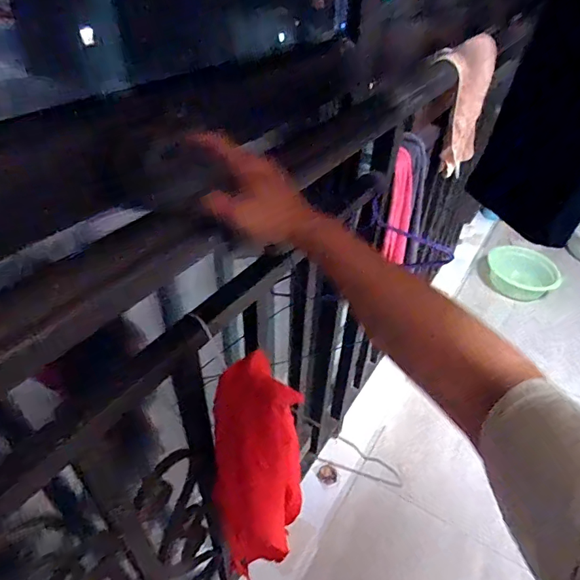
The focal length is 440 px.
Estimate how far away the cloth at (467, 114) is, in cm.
110.2
